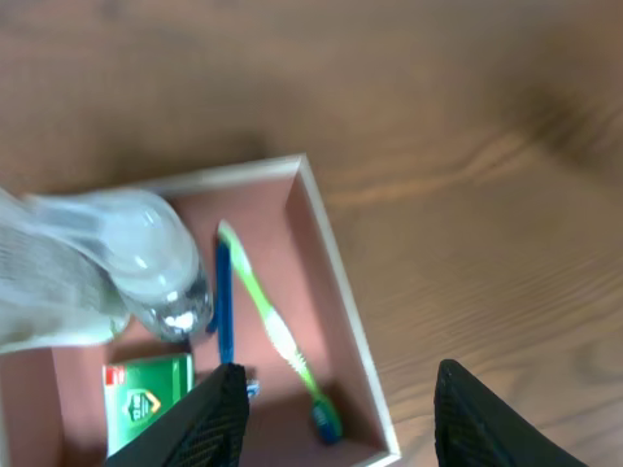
If you measured from the camera, would the spot at pixel [274, 42] or the spot at pixel [107, 428] be closer?
[1] the spot at pixel [274, 42]
[2] the spot at pixel [107, 428]
=> 2
Depth of the spot at pixel [447, 347] from the viewer?
[1] 16.4 centimetres
[2] 35.5 centimetres
=> 2
The spot at pixel [329, 56] nearer to the lens than the spot at pixel [342, 369]?
[1] No
[2] Yes
=> 1
How far from the camera would you say the spot at pixel [152, 199] is?
[1] 17.7 centimetres
[2] 34.7 centimetres
=> 1
If you measured straight from the spot at pixel [287, 257] to the spot at pixel [342, 369] with a ruler, what would you get?
[1] 20.0 centimetres
[2] 82.3 centimetres
[3] 40.6 centimetres
[4] 9.9 centimetres
=> 4
